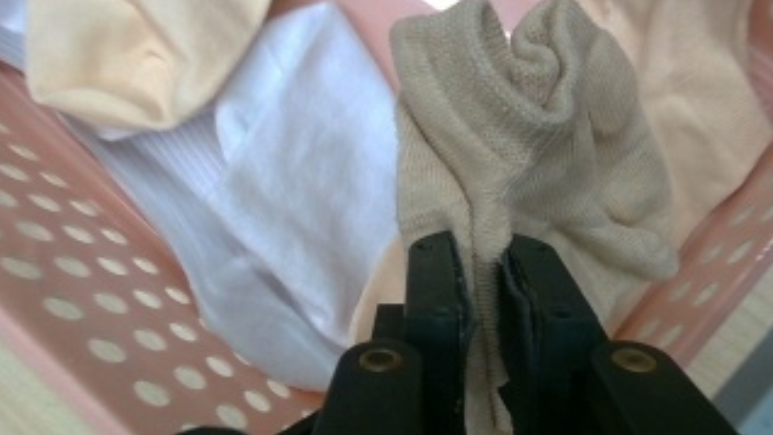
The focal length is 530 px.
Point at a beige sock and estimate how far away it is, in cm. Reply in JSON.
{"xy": [144, 20], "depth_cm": 17.3}
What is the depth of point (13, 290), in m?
0.119
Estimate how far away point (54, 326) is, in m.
0.119
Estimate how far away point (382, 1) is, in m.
0.194
